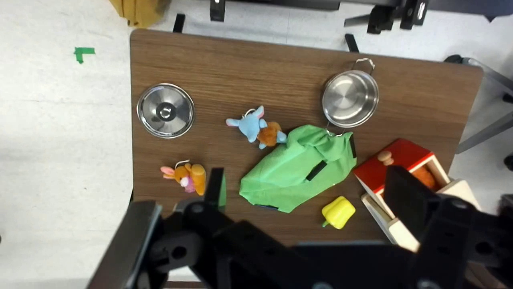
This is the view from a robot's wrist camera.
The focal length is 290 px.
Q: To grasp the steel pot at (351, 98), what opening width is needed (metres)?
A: 0.102 metres
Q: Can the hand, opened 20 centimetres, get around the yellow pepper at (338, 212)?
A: yep
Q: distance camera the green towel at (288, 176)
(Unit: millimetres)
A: 571 millimetres
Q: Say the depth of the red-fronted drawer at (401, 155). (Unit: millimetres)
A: 551 millimetres
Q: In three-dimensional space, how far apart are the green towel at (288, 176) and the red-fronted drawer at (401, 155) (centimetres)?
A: 21.4 centimetres
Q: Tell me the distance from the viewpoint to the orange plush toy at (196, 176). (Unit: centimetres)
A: 53.0 centimetres
